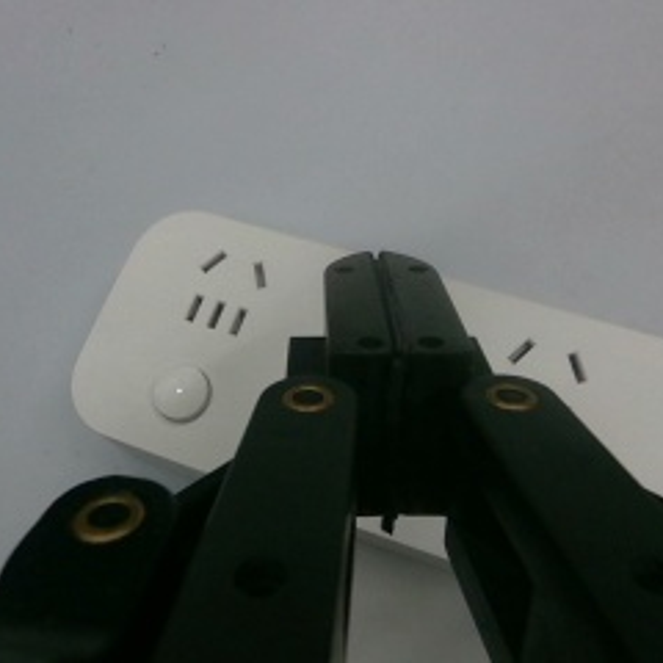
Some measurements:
* **width (the round button):** 1.4 cm
* **measured depth of the round button:** 15.1 cm
